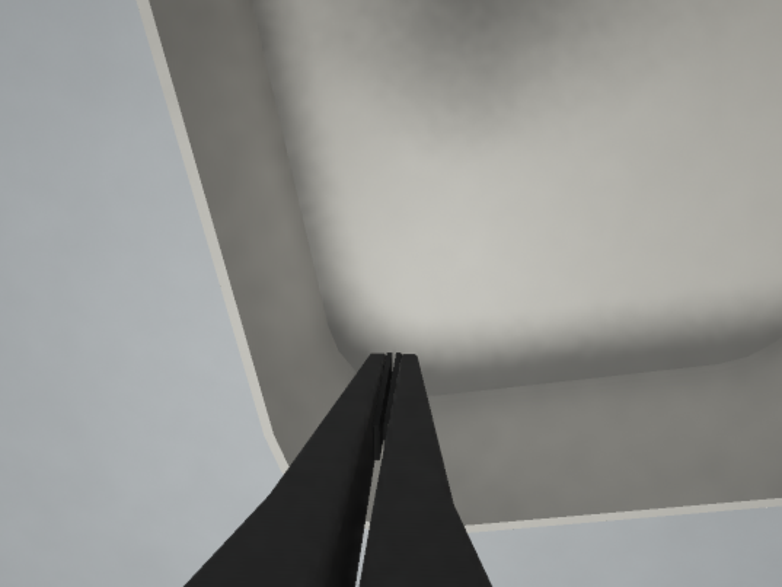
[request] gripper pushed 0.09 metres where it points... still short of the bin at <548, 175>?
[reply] yes
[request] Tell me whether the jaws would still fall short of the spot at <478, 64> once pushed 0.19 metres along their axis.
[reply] no
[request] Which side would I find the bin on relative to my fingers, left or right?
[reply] right
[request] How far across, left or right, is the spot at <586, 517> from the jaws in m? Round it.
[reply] right: 0.06
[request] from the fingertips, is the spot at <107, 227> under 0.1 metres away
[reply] no
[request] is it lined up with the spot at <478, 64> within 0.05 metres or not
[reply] no
